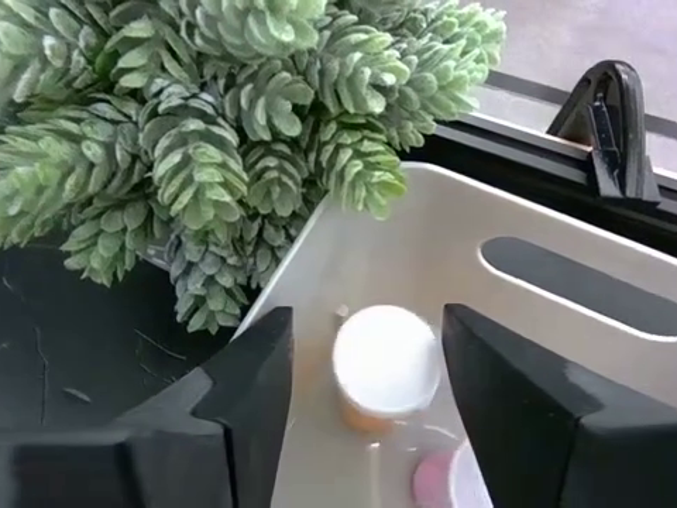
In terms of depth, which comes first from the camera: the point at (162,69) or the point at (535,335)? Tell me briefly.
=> The point at (162,69) is closer.
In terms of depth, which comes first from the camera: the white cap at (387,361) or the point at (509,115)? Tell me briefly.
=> The white cap at (387,361) is closer.
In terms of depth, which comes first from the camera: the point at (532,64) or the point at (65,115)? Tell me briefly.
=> The point at (65,115) is closer.
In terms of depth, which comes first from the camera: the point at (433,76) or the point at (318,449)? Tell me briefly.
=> The point at (433,76) is closer.
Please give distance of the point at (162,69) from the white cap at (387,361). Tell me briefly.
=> About 7.5 cm, straight-line.
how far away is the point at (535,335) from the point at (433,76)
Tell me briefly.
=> approx 8.9 cm
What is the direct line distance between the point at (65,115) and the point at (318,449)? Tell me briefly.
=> 12.5 cm
